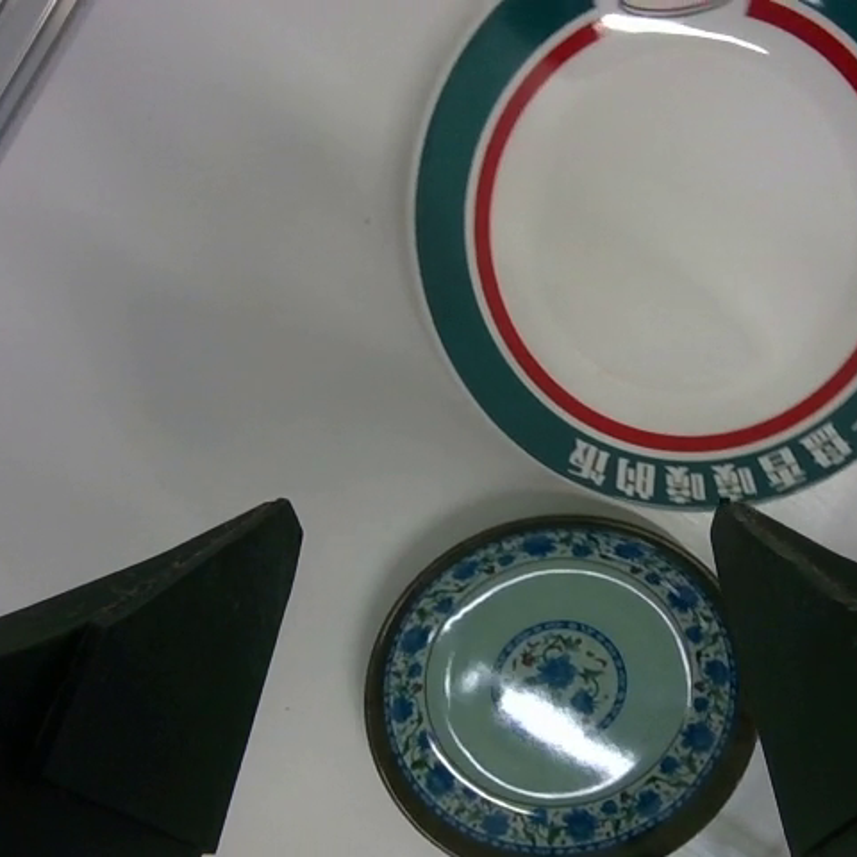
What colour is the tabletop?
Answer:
White or pale grey
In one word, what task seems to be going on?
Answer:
Grasping
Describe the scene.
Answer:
Two round plates lie on a pale surface, seen from above. The larger one has a green rim with white Chinese characters and a red ring, while the smaller one is pale green with blue floral patterns and a dark edge. Two dark gripper fingers reach in on either side of the smaller plate, and part of a shiny grey object shows at the top left.
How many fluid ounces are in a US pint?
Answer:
There are 16 US fluid ounces in a US pint.
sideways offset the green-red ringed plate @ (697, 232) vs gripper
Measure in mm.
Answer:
68 right
